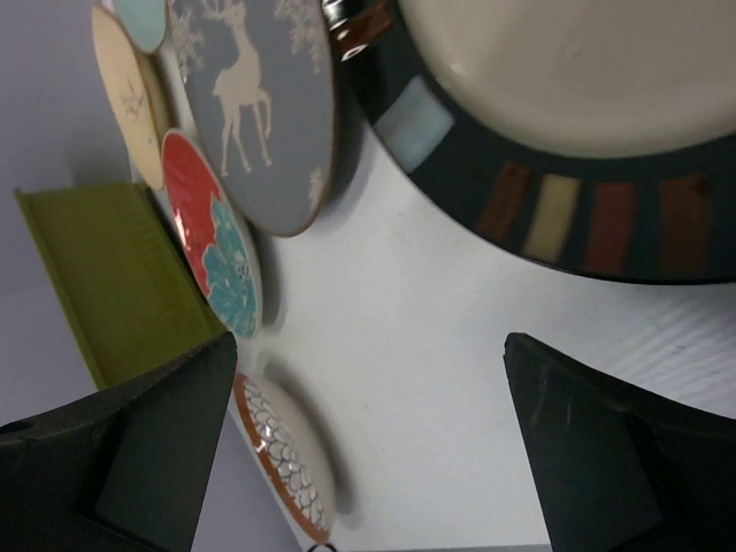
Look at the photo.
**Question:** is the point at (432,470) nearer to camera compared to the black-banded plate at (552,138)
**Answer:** No

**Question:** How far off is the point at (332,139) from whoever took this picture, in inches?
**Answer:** 8.9 inches

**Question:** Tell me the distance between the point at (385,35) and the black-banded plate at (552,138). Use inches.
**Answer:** 3.0 inches

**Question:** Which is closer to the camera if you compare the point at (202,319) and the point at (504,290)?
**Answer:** The point at (504,290)

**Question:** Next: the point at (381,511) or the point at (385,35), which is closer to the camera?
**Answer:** The point at (385,35)

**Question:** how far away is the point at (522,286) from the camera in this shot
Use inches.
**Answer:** 7.2 inches

